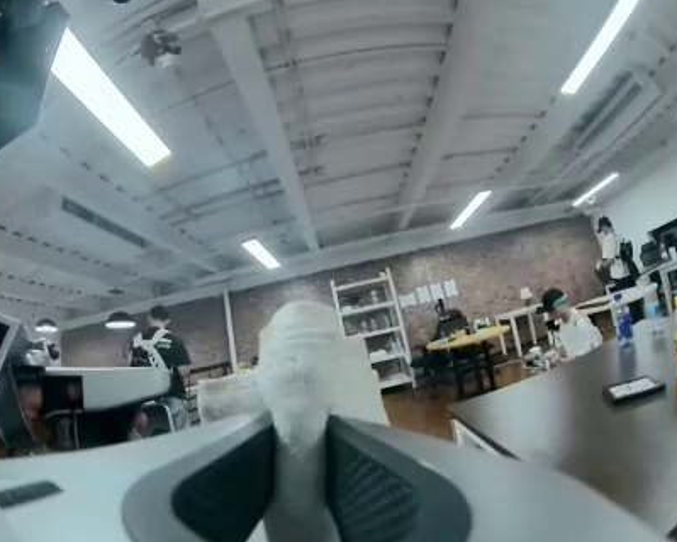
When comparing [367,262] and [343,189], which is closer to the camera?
[343,189]

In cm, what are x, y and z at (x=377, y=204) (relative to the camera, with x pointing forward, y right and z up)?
(423.9, 65.9, 110.2)

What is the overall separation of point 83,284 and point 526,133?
8.30m

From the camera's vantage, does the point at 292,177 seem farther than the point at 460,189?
No

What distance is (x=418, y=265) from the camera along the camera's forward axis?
5010mm

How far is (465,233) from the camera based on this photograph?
202.40 inches

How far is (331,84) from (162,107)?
1.39m

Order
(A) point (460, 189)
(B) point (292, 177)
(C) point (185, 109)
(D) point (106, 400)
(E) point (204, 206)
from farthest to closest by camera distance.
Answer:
(A) point (460, 189), (E) point (204, 206), (B) point (292, 177), (C) point (185, 109), (D) point (106, 400)

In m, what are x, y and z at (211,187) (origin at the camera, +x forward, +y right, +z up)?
(2.704, -1.465, 0.992)

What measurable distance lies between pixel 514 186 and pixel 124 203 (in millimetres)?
5815

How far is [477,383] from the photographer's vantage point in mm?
2583

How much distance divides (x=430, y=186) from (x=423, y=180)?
0.96m

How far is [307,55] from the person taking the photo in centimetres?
158.3

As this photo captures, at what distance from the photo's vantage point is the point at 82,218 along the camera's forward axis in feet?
6.33

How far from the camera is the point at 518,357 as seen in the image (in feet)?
13.07

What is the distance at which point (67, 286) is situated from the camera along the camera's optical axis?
3.67 metres

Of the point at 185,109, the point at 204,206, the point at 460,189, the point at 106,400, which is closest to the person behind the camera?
the point at 106,400

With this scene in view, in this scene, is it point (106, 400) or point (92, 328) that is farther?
point (92, 328)

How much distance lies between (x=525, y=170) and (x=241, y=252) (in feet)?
16.19

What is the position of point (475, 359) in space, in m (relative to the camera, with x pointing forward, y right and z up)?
(2.636, 1.545, -0.959)

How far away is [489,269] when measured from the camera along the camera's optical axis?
4951mm

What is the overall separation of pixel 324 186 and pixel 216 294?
316.4 cm

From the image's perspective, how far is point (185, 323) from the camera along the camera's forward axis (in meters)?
4.65
